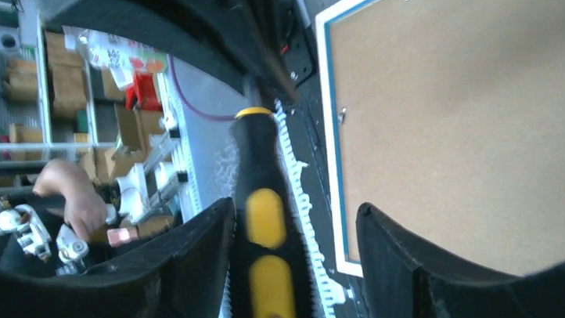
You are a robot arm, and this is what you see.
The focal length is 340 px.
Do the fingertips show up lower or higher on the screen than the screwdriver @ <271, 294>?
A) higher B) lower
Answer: A
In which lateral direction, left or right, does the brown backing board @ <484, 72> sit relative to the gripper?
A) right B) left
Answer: A
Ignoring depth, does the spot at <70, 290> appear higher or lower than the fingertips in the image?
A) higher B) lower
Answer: B
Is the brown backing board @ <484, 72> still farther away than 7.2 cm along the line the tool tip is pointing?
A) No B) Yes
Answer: B
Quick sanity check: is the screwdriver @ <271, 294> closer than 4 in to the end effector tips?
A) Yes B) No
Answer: A
